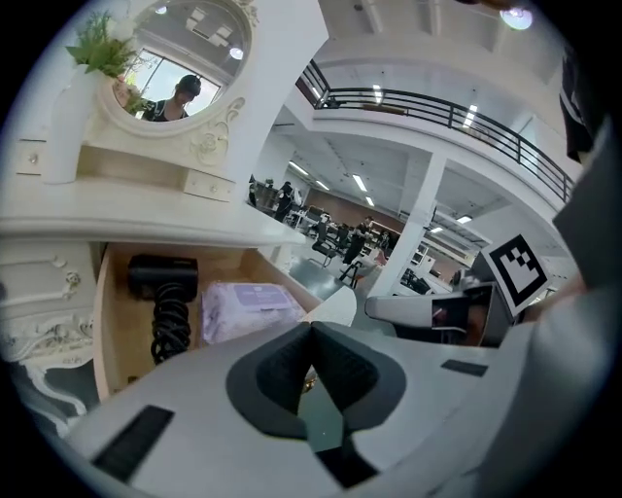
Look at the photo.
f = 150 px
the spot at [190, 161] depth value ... 38.9 cm.
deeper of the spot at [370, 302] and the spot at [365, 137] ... The spot at [365, 137].
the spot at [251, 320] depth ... 17.5 cm.
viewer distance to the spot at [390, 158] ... 249.8 cm.
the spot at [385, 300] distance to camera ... 14.0 cm.
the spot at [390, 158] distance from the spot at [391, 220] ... 228.7 cm.
